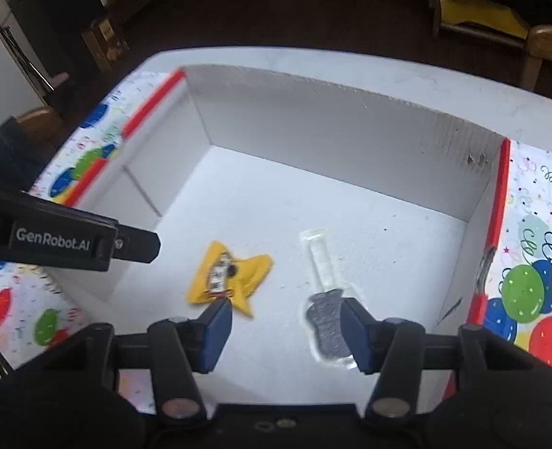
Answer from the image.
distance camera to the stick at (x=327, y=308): 26 cm
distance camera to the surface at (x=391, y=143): 26 cm
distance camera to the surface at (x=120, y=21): 203 cm
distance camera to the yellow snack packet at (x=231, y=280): 27 cm
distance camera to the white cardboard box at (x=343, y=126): 27 cm
